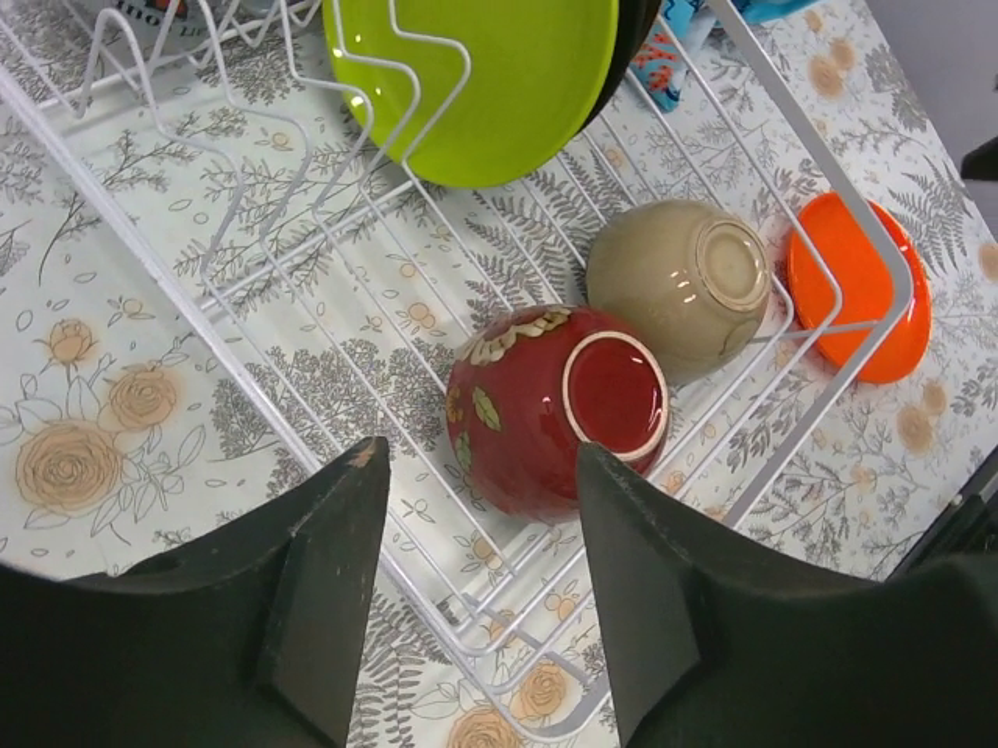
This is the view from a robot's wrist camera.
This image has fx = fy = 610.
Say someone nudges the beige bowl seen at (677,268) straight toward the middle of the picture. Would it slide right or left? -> left
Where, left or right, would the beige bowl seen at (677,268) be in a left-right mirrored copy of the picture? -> left
